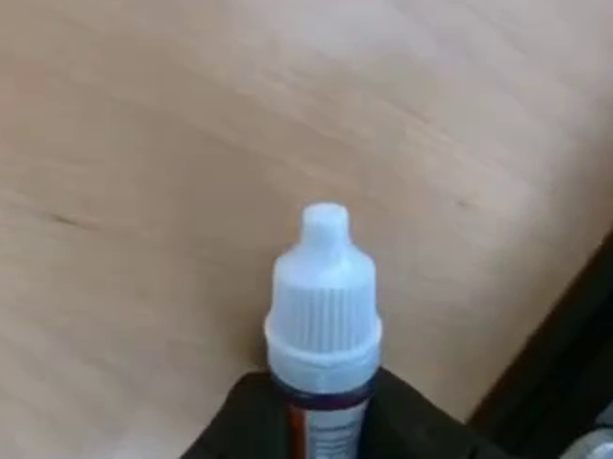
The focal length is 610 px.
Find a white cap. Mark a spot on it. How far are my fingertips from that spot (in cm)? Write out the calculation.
Where the fingertips would meet: pixel (319, 386), depth ≈ 10.9 cm
White cap: pixel (324, 322), depth ≈ 8.8 cm
Forward = object depth − fingertip depth = 8.8 − 10.9 = -2.1 cm
Right of the fingertips ≈ -0.1 cm
Down from the fingertips ≈ -1.3 cm
Total distance = √(forward² + right² + down²) = √((-2.1)² + (-0.1)² + (-1.3)²) = 2.5 cm
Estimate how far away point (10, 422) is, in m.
0.09
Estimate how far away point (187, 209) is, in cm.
8.3
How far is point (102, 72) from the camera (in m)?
0.07
